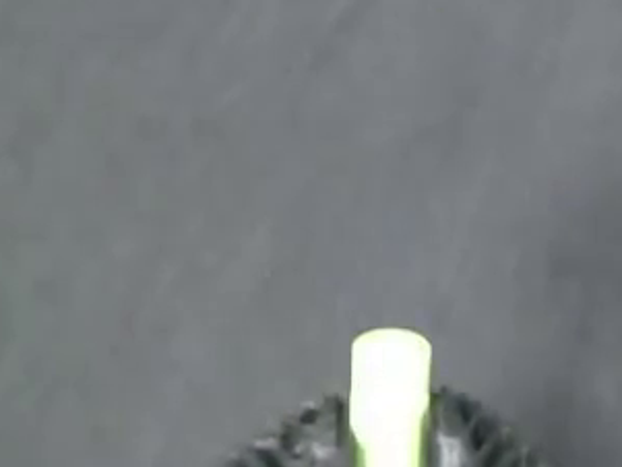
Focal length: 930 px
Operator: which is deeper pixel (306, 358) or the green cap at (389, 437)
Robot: pixel (306, 358)
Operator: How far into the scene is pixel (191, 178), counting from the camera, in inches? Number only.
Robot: 5.9
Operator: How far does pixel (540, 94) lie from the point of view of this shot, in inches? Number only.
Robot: 5.4
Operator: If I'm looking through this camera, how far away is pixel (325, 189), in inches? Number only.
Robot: 5.8
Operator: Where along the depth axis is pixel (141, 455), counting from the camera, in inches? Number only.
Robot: 6.7
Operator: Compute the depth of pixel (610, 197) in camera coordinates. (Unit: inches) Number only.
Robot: 5.5
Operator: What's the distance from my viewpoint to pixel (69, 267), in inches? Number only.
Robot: 6.2
